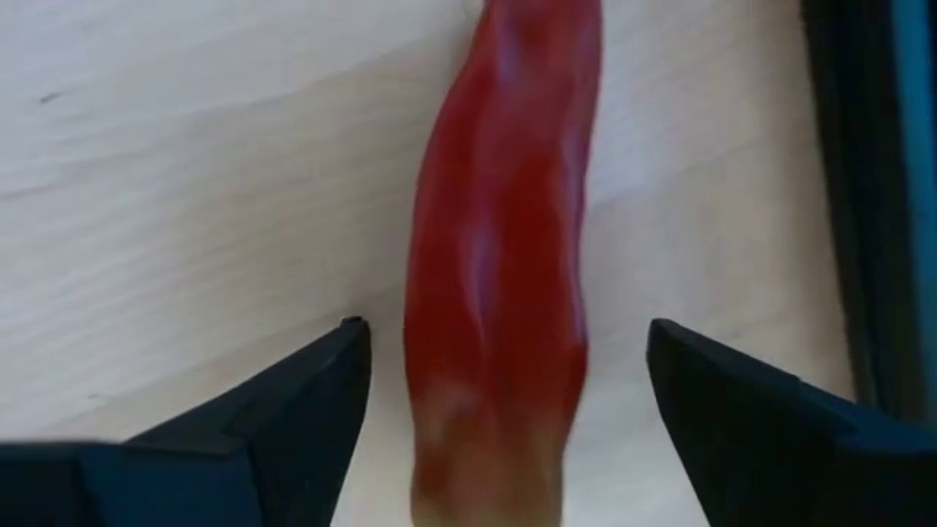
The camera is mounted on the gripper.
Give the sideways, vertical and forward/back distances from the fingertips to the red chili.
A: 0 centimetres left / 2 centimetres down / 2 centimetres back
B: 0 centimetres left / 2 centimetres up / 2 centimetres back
B: 0 centimetres left / 2 centimetres up / 2 centimetres back
